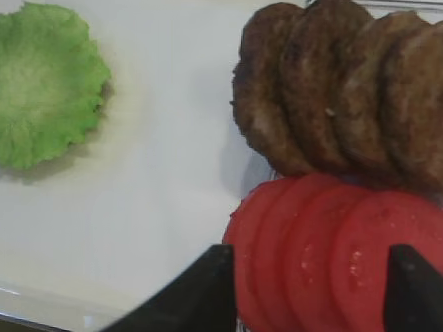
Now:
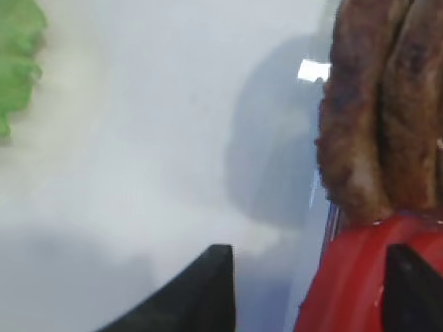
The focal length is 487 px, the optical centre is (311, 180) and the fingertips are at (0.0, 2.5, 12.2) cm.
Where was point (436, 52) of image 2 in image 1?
[308, 48]
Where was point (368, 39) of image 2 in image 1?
[259, 41]
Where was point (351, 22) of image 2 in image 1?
[249, 32]
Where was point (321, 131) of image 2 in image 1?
[234, 96]
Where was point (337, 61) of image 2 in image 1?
[242, 55]
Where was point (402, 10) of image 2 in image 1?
[289, 27]
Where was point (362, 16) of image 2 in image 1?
[256, 28]
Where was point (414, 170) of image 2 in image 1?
[306, 126]
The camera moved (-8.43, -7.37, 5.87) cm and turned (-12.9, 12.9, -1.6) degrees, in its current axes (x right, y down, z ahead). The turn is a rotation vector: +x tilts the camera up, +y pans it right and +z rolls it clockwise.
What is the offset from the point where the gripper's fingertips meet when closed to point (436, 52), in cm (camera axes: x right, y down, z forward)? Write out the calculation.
Same point in image 1: (308, 48)
Lens distortion: small
With the camera's turn undone = (308, 48) rotated by (12.9, -12.9, 1.6) degrees = (196, -88)
Parallax in x = 196 - 436 = -240 px
Pixels from centre = 196 - 311 = -115 px
Depth = (focal length × move right - pixels from centre × move ahead) / parallax = (487 × (-8.43) - (-115) × 5.87) / (-240) = (-4105.41 - (-675.05)) / (-240) = -3430.36 / (-240) = 14.3 cm
Right of the camera = (x - centre x) × depth / focal length = (436 - 311) × 14.3 / 487 = 3.7 cm
Down from the camera = (y - centre y) × depth / focal length = (52 - 180) × 14.3 / 487 = -3.8 cm
From the fingertips = (right, down, depth) - fingertips = (3.7, -3.8, 14.3) - (0.0, 2.5, 12.2) = (3.7, -6.3, 2.1) cm
Is that point where the fingertips would close? no
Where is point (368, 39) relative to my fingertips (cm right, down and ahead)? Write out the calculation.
Same point in image 1: (259, 41)
Lens distortion: small
With the camera's turn undone = (259, 41) rotated by (12.9, -12.9, 1.6) degrees = (138, -104)
Parallax in x = 138 - 368 = -230 px
Pixels from centre = 138 - 311 = -173 px
Depth = (focal length × move right - pixels from centre × move ahead) / parallax = (487 × (-8.43) - (-173) × 5.87) / (-230) = (-4105.41 - (-1015.51)) / (-230) = -3089.9 / (-230) = 13.4 cm
Right of the camera = (x - centre x) × depth / focal length = (368 - 311) × 13.4 / 487 = 1.6 cm
Down from the camera = (y - centre y) × depth / focal length = (39 - 180) × 13.4 / 487 = -3.9 cm
From the fingertips = (right, down, depth) - fingertips = (1.6, -3.9, 13.4) - (0.0, 2.5, 12.2) = (1.6, -6.4, 1.2) cm
Is that point where the fingertips would close? no
